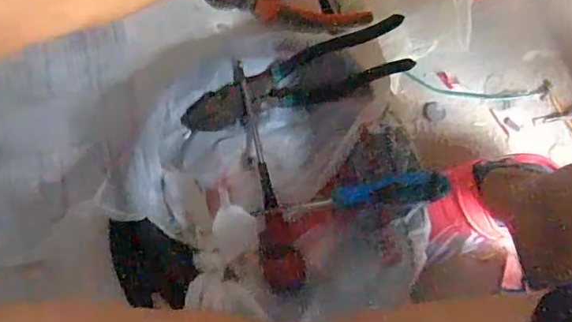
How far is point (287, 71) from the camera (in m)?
0.503
